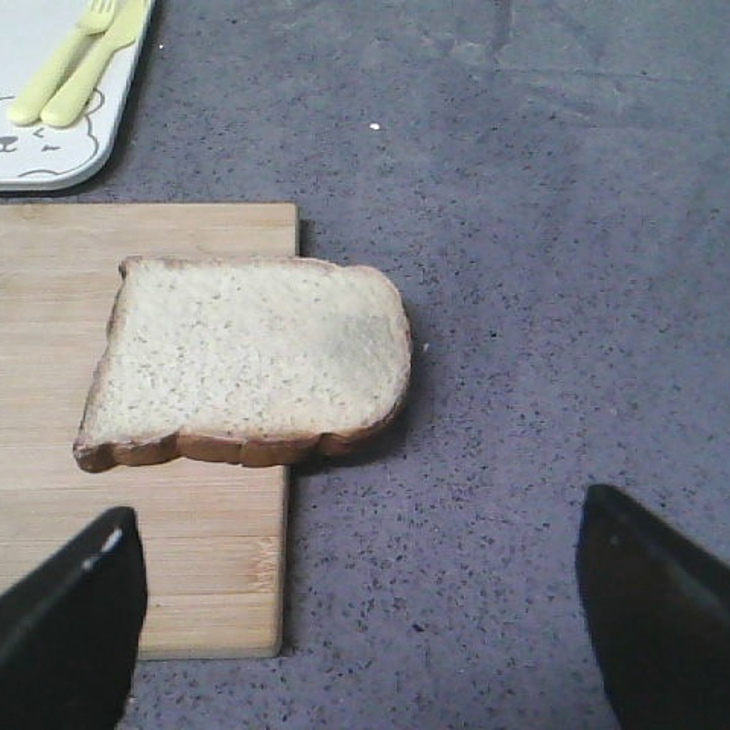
What does the bread at (241, 361) measure across? roughly 5.3 inches
